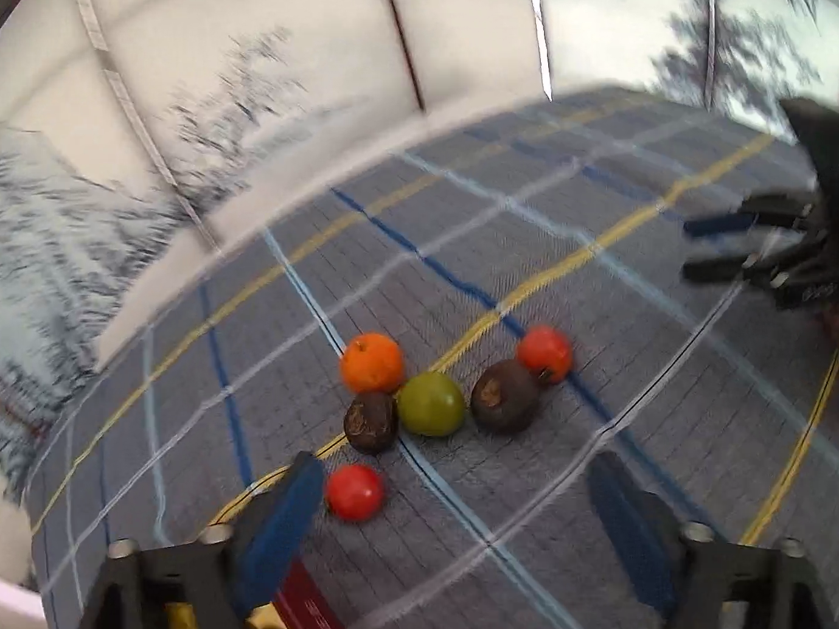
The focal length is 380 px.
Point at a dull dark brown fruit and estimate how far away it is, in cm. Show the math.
Location: (372, 423)
Edges: (370, 393), (370, 455)
Size in pixels = 455 - 393 = 62 px
True size: about 3.6 cm
Distance = focal length * true size / size in pixels = 380 * 3.6 / 62 = 22.1 cm
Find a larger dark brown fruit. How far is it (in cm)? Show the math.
Location: (505, 395)
Edges: (479, 426), (531, 372)
Size in pixels = sqrt((531 - 479)^2 + (426 - 372)^2) = 75 px
True size: about 4.0 cm
Distance = focal length * true size / size in pixels = 380 * 4.0 / 75 = 20.3 cm
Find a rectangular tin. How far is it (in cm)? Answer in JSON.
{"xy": [338, 628], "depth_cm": 15.6}
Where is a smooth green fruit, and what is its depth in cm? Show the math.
Location: (431, 403)
Edges: (396, 404), (466, 404)
Size in pixels = 466 - 396 = 70 px
True size: about 3.8 cm
Distance = focal length * true size / size in pixels = 380 * 3.8 / 70 = 20.6 cm
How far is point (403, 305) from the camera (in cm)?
28.5
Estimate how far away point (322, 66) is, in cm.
48.0
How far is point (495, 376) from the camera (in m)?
0.199
